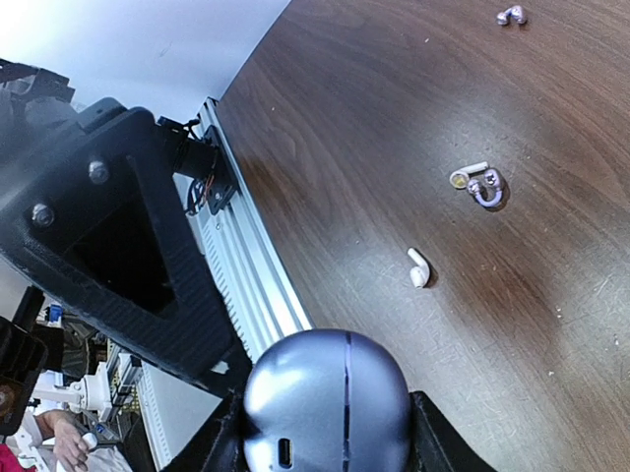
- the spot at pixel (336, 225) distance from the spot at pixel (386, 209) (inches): 2.3
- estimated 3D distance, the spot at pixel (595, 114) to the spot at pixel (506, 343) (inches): 7.1
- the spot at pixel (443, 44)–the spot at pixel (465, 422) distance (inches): 13.3
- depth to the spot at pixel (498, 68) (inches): 9.3
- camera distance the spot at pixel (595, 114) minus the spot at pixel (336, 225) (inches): -6.1
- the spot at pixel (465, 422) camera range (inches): 8.0
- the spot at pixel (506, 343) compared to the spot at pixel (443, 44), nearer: spot at pixel (506, 343)
